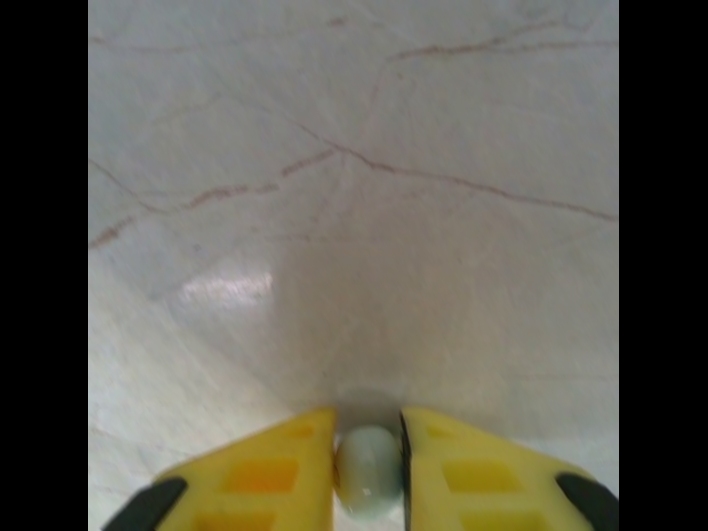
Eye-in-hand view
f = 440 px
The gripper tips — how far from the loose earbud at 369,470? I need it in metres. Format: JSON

{"result_m": 0.010}

